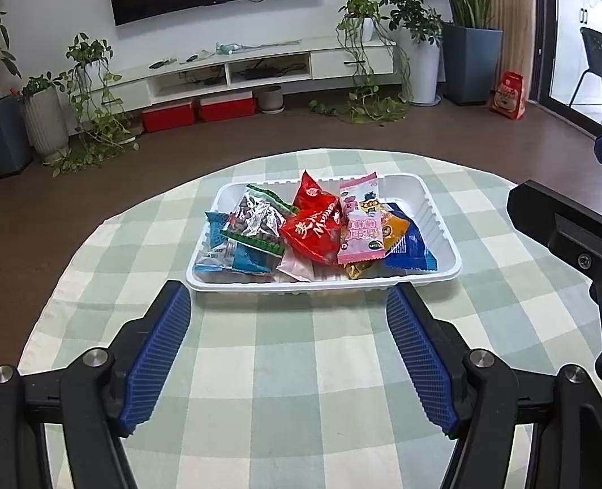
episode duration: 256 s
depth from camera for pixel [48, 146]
1.89 meters or so.

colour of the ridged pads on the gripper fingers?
blue

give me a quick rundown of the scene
A tray of assorted snack packets sits on a round table with a checked cloth, with black gripper fingers in the foreground. Behind it is a living room with a low white TV unit, potted plants and a brown floor.

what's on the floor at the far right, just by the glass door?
a red packaged bag

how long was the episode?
256 s

